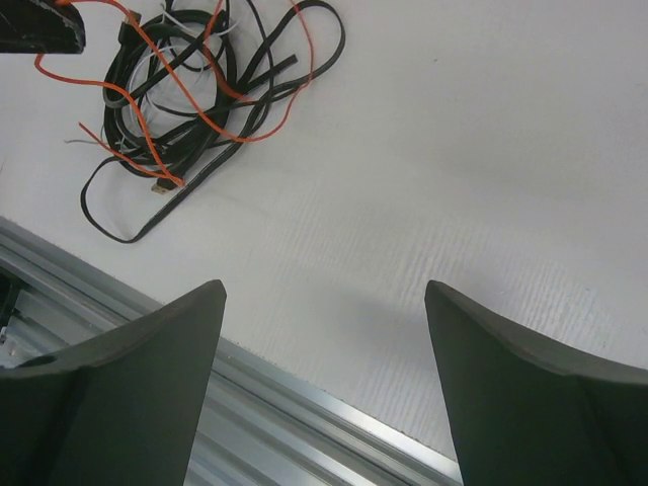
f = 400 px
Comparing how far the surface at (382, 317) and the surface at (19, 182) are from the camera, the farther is the surface at (19, 182).
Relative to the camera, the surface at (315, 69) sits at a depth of 32.4 centimeters.
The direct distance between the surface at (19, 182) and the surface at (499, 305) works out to 49.5 centimeters.
